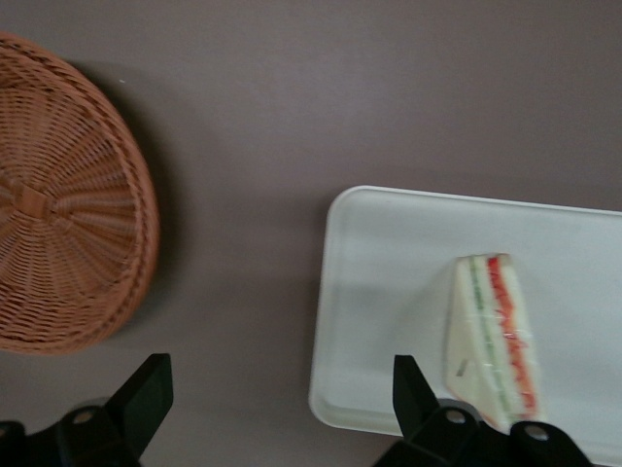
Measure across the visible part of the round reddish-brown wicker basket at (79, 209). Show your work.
Physical span: about 25.0 cm
Edge pixels: (79, 72), (79, 348)
Span in pixels = 348 - 72 = 276 px
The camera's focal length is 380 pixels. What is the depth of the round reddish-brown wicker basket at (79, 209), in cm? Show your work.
Depth = focal length * physical span / span in pixels = 380 * 25.0 / 276 = 34.4 cm
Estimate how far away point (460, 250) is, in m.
0.360
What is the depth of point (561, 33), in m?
0.308
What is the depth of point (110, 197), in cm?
36.6
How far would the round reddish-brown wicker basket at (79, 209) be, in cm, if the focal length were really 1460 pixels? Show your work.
Depth = focal length * physical span / span in pixels = 1460 * 25.0 / 276 = 132.2 cm
